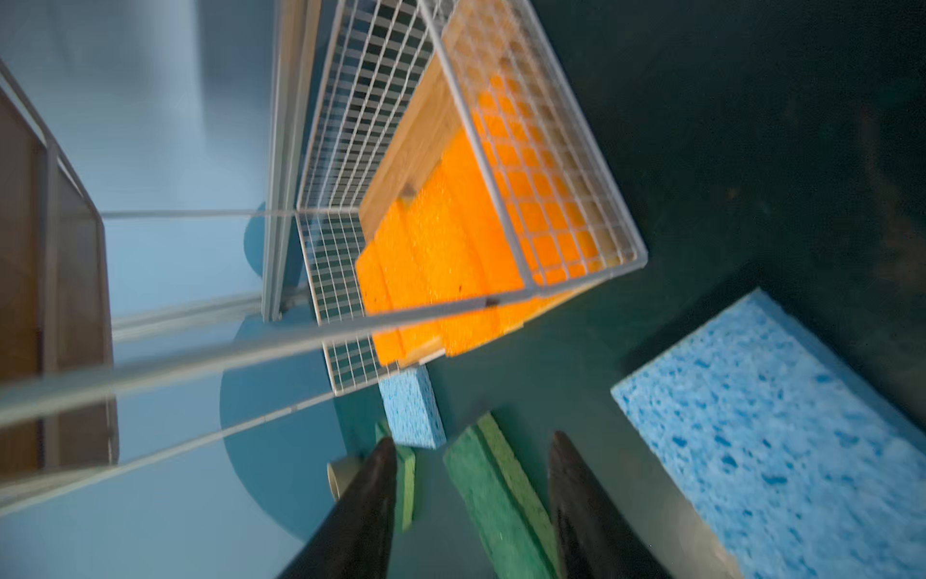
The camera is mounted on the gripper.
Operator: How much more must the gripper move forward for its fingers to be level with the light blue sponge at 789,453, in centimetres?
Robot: I'd say 1.3 centimetres.
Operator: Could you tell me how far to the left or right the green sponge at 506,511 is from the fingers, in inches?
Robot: Roughly 1.2 inches to the right.
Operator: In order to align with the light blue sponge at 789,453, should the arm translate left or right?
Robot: Looks like right.
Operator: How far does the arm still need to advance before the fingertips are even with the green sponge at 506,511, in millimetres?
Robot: Approximately 75 millimetres.
